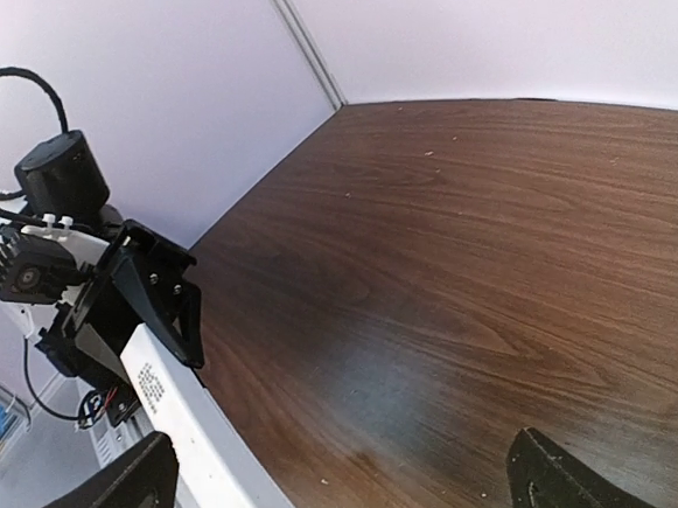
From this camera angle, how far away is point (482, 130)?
1.857 feet

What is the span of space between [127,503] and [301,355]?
354 millimetres

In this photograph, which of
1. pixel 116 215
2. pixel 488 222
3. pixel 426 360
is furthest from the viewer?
pixel 488 222

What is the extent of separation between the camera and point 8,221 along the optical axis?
0.534 ft

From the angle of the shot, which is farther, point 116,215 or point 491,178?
point 491,178

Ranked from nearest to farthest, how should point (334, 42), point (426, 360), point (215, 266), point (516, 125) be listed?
point (426, 360) < point (516, 125) < point (215, 266) < point (334, 42)

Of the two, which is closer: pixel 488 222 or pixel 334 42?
pixel 488 222

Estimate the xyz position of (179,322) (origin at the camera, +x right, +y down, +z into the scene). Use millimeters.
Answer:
(-105, 45, 243)

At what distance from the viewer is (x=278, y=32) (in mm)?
815

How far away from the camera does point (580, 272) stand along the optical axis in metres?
0.33

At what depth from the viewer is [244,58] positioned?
77.7 centimetres

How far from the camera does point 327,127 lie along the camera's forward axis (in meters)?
0.85

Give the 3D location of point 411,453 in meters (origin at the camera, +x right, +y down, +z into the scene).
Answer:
(0.058, 0.160, 0.288)

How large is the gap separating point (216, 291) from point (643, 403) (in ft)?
1.82

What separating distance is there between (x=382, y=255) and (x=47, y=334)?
1.505 feet

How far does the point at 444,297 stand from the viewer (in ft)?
1.26

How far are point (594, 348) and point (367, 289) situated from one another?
25.0cm

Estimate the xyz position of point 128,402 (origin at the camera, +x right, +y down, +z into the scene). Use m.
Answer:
(-0.294, 0.209, 0.476)

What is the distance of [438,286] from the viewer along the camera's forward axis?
1.306 feet

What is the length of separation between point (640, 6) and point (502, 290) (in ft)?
1.46

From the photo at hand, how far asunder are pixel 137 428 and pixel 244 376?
7.19 inches

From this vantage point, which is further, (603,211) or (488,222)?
(488,222)

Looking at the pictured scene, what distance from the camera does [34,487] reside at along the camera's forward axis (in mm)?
435
